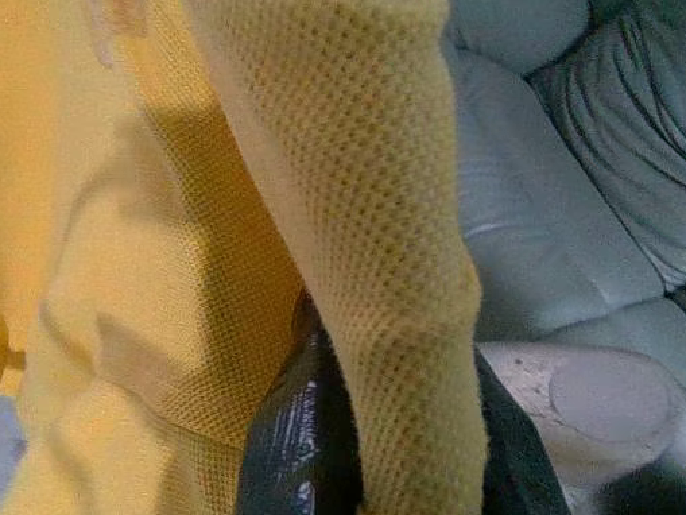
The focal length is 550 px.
Q: In this picture, how far from the camera is the point at <506, 84>?
A: It's roughly 105.8 centimeters from the lens.
Q: Depth estimate for the point at <312, 12>, please.
A: It's 5.6 centimeters away.
Q: Could you estimate how far the point at <206, 417> is from the camera?
A: About 9.3 centimeters from the camera.
Q: Estimate depth: the point at <235, 379>.
A: It's roughly 9.3 centimeters from the lens.
Q: How far from the point at <312, 12> is the point at <206, 417>?
A: Approximately 6.8 centimeters.
Q: The point at <208, 438> and the point at <506, 84>: distance?
A: 108.6 centimeters or so.
Q: Estimate depth: the point at <550, 82>.
A: Close to 111.2 centimeters.
Q: Depth to the point at <621, 397>, please.
A: 32.8 centimeters.
